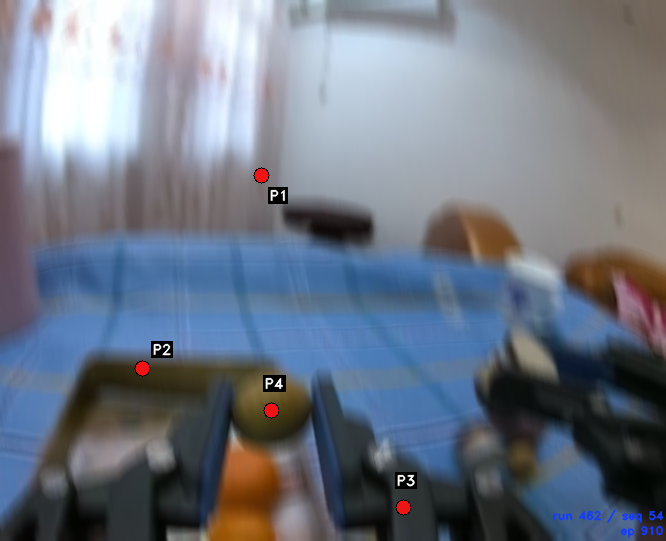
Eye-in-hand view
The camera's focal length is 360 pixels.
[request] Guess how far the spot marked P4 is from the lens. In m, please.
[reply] 0.1 metres
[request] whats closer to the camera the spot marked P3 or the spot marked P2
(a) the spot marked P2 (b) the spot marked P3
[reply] (b)
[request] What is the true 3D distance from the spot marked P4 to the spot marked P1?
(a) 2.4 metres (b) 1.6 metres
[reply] (a)
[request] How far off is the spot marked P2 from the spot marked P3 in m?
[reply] 0.2 metres
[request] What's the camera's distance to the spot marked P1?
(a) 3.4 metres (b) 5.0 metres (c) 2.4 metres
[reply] (c)
